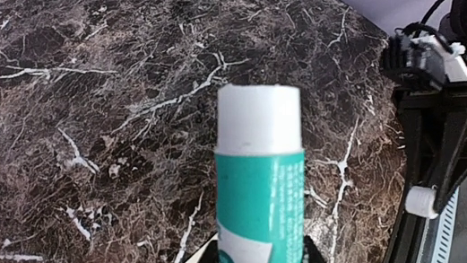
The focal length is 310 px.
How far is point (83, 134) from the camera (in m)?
0.305
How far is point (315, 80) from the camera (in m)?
0.487
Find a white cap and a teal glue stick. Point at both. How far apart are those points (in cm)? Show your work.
White cap: pixel (257, 117), depth ≈ 7.3 cm
Teal glue stick: pixel (259, 153), depth ≈ 7.1 cm
Gap across the image ≈ 0.9 cm
Depth gap = 7.3 - 7.1 = 0.2 cm
Straight-line distance = √(gap across the image² + depth gap²) = √(0.9² + 0.2²) = 0.9 cm
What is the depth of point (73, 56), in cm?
35.8
